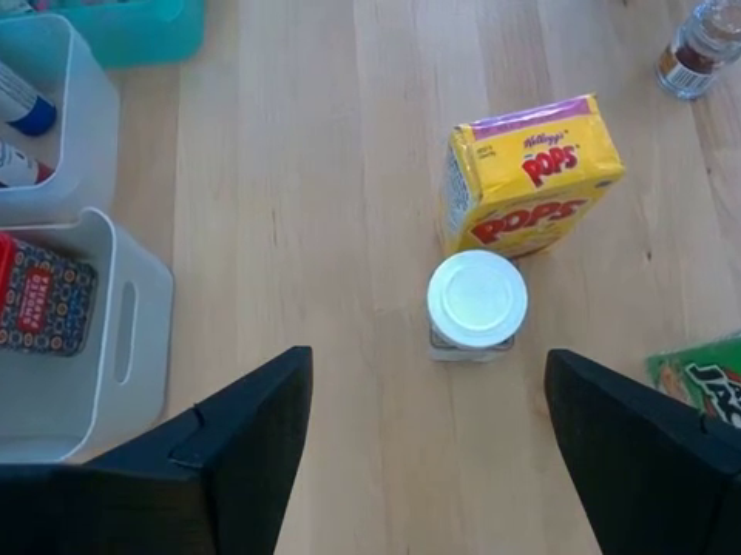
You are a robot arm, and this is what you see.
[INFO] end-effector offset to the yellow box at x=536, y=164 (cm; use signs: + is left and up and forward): [-6, 3, 13]
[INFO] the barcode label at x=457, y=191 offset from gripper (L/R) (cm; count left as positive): -3
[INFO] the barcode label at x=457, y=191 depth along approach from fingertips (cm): 15
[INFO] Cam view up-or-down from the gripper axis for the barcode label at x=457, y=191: up
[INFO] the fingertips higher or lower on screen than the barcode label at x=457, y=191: lower
